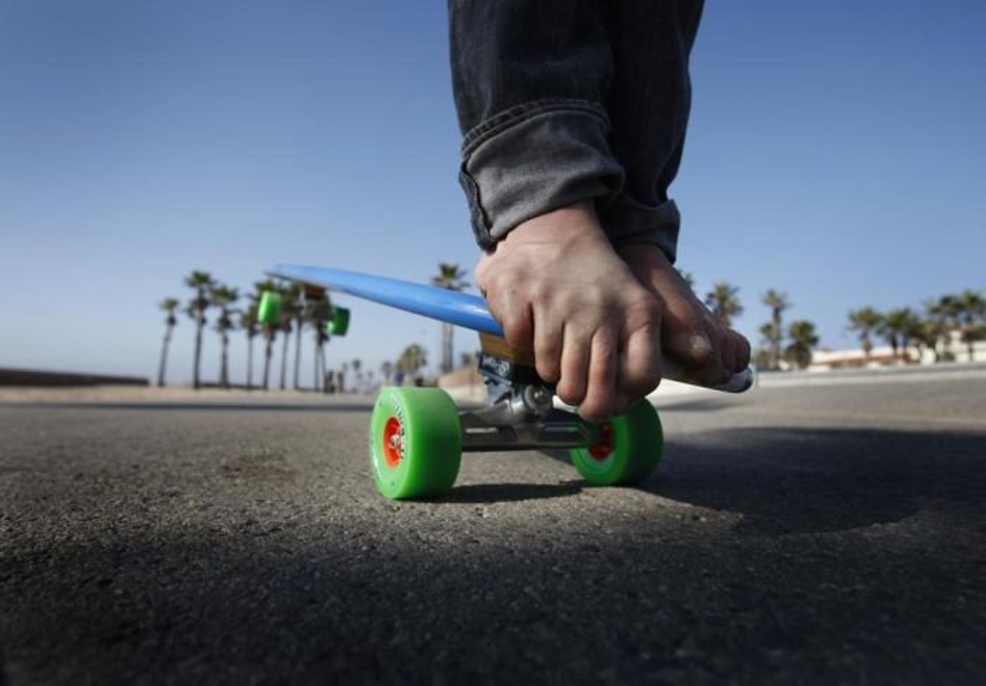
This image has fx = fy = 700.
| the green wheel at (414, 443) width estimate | 7 cm |
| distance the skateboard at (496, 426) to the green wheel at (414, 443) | 11 cm |
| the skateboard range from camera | 58 cm |
